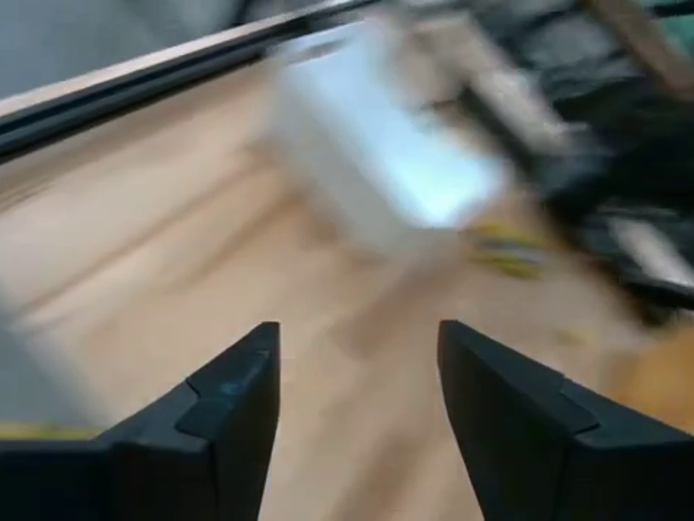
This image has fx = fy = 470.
<question>Not the pixel distance, the real one: how far is point 433,113 from point 86,148? No need to be exact. Write numbers in words.</question>
<answer>four hundred millimetres</answer>
<question>Of point 86,148 and point 606,392, which one is farther from the camera?</question>
<answer>point 606,392</answer>
<question>Along the viewing direction, how far away is point 109,262? No need to be exact. Write numbers in words.</question>
<answer>three hundred two millimetres</answer>
<question>How far into the scene is point 46,188, counting from the camera? No need to be exact. Write numbers in words.</question>
<answer>three hundred millimetres</answer>
<question>Estimate how far from the lens point 433,113 is. No need to be exact. Write numbers in words.</question>
<answer>five hundred eighty-one millimetres</answer>
